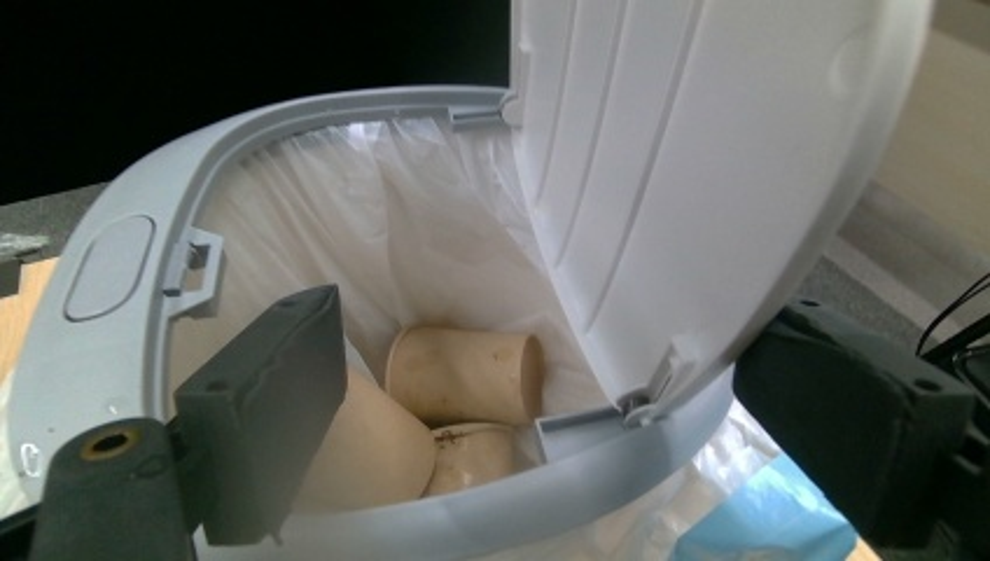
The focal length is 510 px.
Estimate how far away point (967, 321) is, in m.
1.192
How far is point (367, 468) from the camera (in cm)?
24.1
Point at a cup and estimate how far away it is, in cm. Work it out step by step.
Pixel: (463, 375)
Edge pixels: (386, 376), (542, 376)
Size in pixels = 542 - 386 = 156 px
Real size ≈ 9.4 cm
Depth = focal length · real size / size in pixels = 510 · 9.4 / 156 = 30.7 cm
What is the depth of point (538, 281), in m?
0.290
